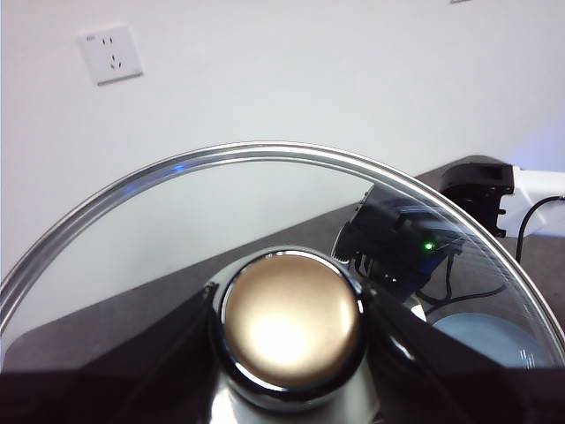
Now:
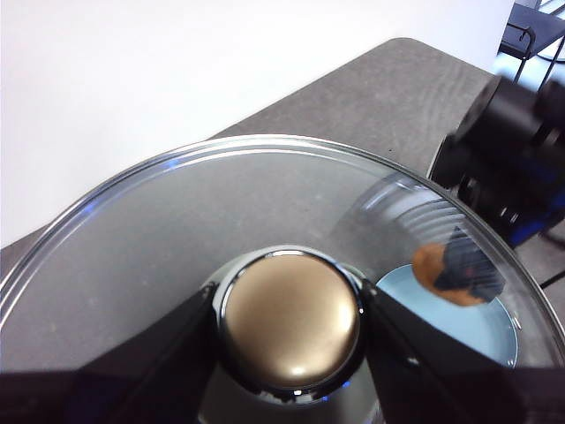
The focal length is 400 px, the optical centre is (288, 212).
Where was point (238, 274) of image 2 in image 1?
moved
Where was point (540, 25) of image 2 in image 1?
out of view
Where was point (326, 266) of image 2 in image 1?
moved
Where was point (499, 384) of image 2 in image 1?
on the gripper
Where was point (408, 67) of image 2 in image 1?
hidden
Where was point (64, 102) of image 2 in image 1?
[221, 174]
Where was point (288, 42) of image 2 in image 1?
[379, 148]
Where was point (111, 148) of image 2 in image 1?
[242, 211]
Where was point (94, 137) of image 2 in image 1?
[233, 201]
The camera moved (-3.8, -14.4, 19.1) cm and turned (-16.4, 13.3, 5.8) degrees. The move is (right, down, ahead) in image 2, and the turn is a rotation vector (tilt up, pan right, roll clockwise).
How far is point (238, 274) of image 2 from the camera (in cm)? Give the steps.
Match in image 1: it moved, so can't triangulate
Depth ≈ 10.9 cm
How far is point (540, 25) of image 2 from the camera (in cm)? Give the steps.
Match in image 1: out of view, so can't triangulate
Depth ≈ 181.4 cm
